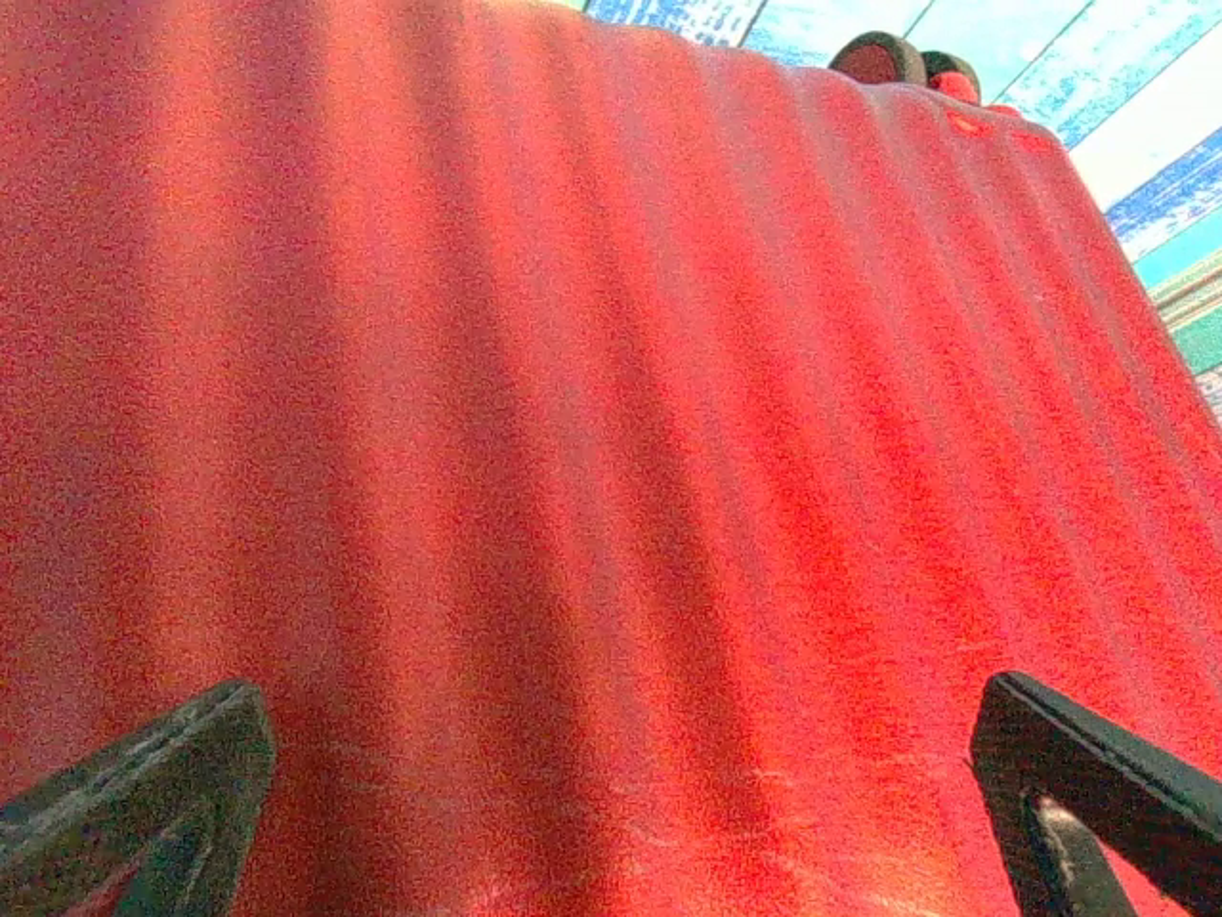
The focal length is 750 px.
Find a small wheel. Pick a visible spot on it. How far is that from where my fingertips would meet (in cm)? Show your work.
Where the fingertips would meet: at (619, 718), depth: about 9.5 cm
Small wheel: at (875, 56), depth: about 30.6 cm
Forward = object depth - fingertip depth = 30.6 - 9.5 = 21.1 cm
Right of the fingertips: about 10.7 cm
Down from the fingertips: about -20.0 cm
Straight-line distance = sqrt(forward^2 + right^2 + down^2) = sqrt(21.1^2 + 10.7^2 + (-20.0)^2) = 31.0 cm
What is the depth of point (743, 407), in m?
0.154
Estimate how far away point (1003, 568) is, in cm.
16.7
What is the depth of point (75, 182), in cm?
11.8
